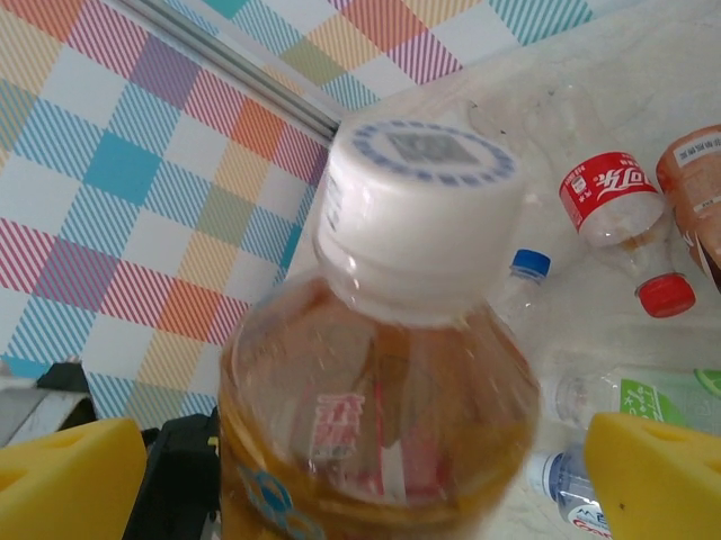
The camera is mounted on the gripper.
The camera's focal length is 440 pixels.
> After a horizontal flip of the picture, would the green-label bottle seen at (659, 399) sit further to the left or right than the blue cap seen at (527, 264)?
left
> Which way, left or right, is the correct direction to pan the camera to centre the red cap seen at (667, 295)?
right
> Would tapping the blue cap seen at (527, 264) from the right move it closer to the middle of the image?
yes
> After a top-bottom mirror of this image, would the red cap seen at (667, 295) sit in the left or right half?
right
